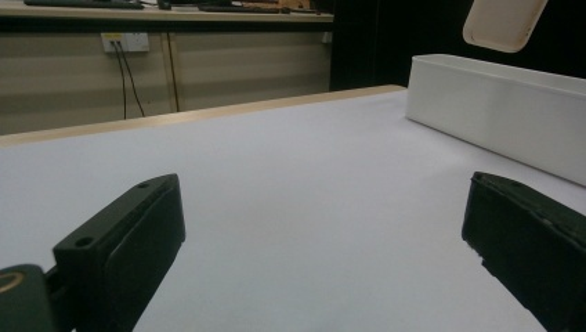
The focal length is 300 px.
### Estimate how far from the lens the point at (127, 43) is. A rough figure will do.
1241 millimetres

### Given the point at (441, 104) and the point at (301, 263), return the one farther from the camera.
the point at (441, 104)

### quick q: the point at (393, 278) farther from cam than the point at (466, 133)? Reply YES or NO.
NO

